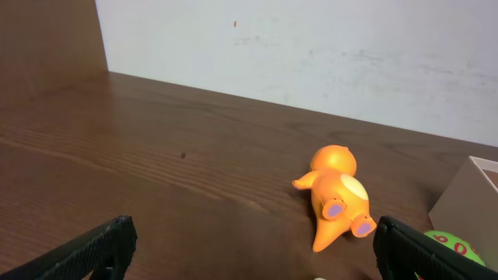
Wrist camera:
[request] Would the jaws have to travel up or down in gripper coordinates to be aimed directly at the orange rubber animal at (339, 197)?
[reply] down
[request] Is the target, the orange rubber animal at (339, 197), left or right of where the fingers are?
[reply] right
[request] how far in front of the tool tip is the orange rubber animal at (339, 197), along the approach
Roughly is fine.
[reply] 6 in
